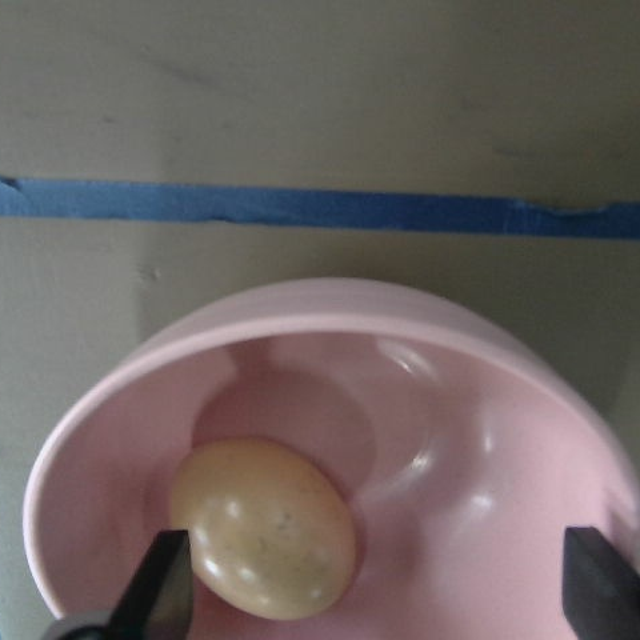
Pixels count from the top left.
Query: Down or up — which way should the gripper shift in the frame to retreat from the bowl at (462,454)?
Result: down
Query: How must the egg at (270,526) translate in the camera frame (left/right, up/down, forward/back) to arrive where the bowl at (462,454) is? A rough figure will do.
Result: 5 cm right / 2 cm up / 1 cm forward
